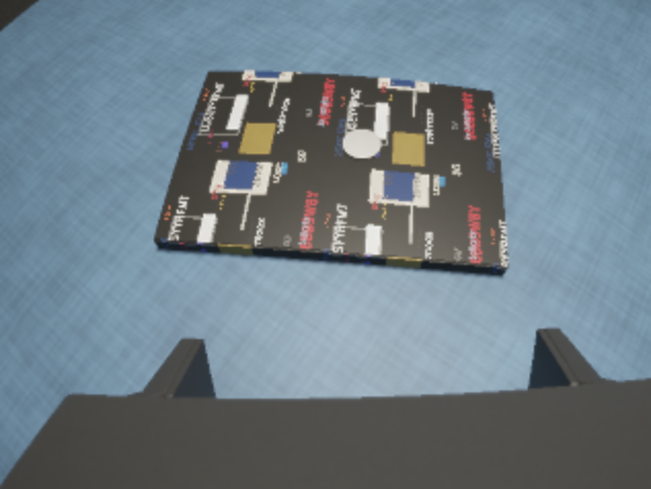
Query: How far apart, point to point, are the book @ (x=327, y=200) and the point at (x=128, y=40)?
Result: Around 25 cm.
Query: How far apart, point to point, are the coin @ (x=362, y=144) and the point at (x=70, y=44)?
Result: Around 30 cm.
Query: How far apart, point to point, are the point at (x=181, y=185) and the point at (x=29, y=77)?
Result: Around 23 cm.
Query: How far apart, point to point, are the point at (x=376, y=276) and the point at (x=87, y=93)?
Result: Around 28 cm.
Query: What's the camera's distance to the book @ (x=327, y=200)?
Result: Around 29 cm.
